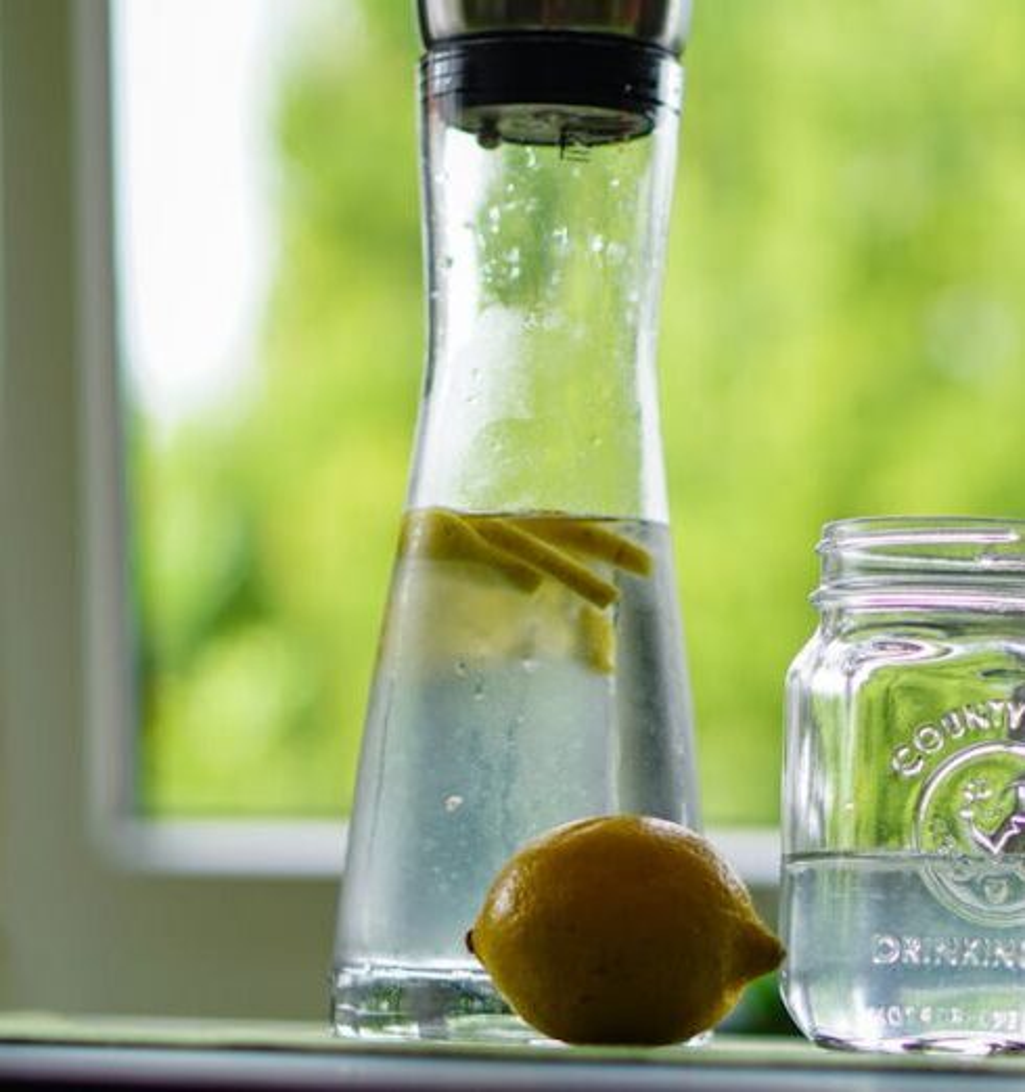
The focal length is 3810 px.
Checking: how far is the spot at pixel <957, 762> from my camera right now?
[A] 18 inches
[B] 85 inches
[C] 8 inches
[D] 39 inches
[D] 39 inches
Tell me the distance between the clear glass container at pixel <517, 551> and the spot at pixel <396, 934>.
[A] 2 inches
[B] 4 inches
[B] 4 inches
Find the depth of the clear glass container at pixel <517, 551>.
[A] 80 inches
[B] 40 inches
[B] 40 inches
